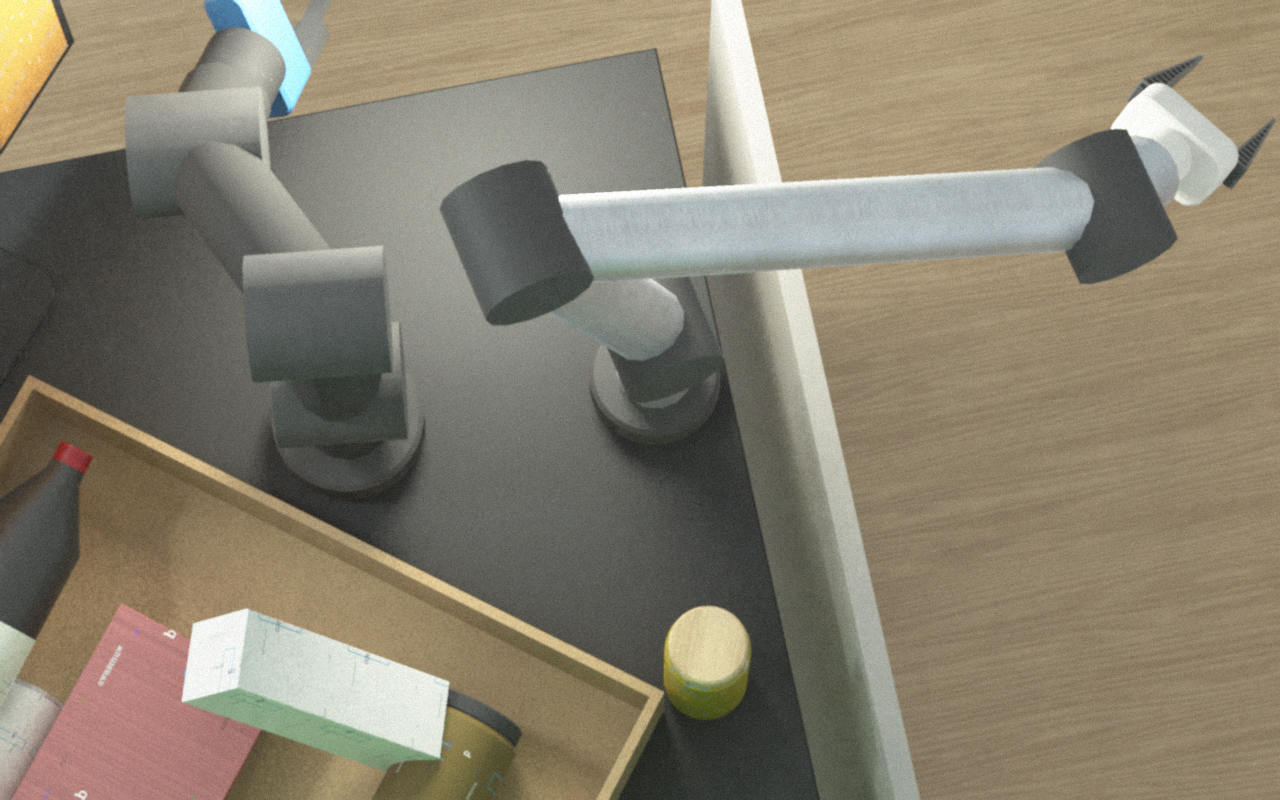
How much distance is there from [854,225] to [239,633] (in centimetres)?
59.0

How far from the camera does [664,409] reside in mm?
3479

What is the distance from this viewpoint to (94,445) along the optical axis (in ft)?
11.490

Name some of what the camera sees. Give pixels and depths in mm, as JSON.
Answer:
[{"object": "box", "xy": [314, 690], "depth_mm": 3258}]

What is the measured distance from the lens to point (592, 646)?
3457 millimetres

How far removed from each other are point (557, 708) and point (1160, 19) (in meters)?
1.501

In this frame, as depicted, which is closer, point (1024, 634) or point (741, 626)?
point (741, 626)

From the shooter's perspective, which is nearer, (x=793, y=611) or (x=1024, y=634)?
(x=793, y=611)

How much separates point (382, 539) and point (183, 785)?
28.2 centimetres

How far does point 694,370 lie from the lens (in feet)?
11.003

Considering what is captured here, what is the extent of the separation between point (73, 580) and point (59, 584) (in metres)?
0.108

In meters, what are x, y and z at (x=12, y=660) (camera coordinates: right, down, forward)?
(-0.513, 0.213, 3.343)

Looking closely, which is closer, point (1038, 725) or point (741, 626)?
point (741, 626)

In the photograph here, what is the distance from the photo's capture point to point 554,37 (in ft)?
15.074

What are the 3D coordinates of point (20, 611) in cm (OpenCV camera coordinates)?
(-50.6, 17.3, 333.6)

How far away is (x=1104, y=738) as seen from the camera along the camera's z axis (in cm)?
437.5

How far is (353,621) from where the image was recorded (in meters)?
3.460

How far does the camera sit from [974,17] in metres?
4.602
